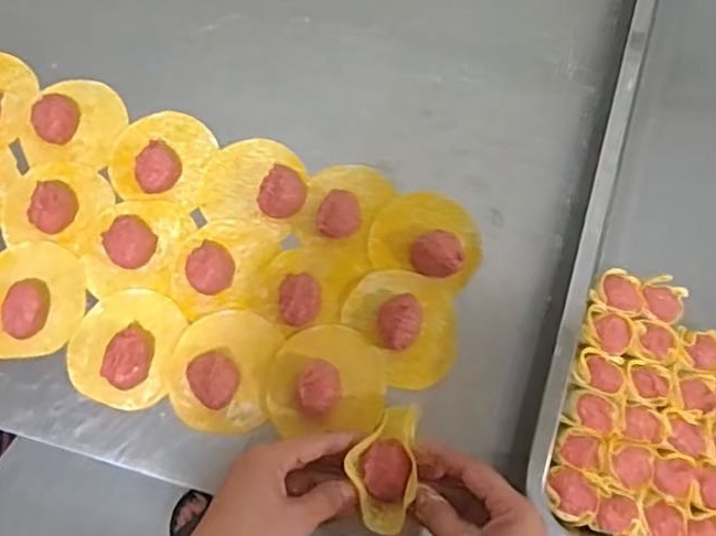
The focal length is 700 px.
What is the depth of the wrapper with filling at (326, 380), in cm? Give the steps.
Edge pixels: (266, 382), (387, 382)
Physical size ≈ 8.4 cm
Size in pixels = 387 - 266 = 121 px
Distance from the camera = focal length * physical size / size in pixels = 700 * 8.4 / 121 = 48.6 cm
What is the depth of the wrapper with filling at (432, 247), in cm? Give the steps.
Edge pixels: (371, 227), (482, 257)
Physical size ≈ 8.4 cm
Size in pixels = sqrt((482 - 371)^2 + (257 - 227)^2) = 115 px
Distance from the camera = focal length * physical size / size in pixels = 700 * 8.4 / 115 = 51.1 cm
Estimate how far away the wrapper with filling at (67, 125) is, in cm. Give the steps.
Edge pixels: (22, 125), (127, 125)
Physical size ≈ 8.1 cm
Size in pixels = 127 - 22 = 105 px
Distance from the camera = focal length * physical size / size in pixels = 700 * 8.1 / 105 = 54.0 cm
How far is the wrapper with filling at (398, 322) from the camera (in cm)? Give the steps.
Edge pixels: (398, 269), (398, 388)
Physical size ≈ 8.4 cm
Size in pixels = 388 - 269 = 119 px
Distance from the camera = focal length * physical size / size in pixels = 700 * 8.4 / 119 = 49.4 cm
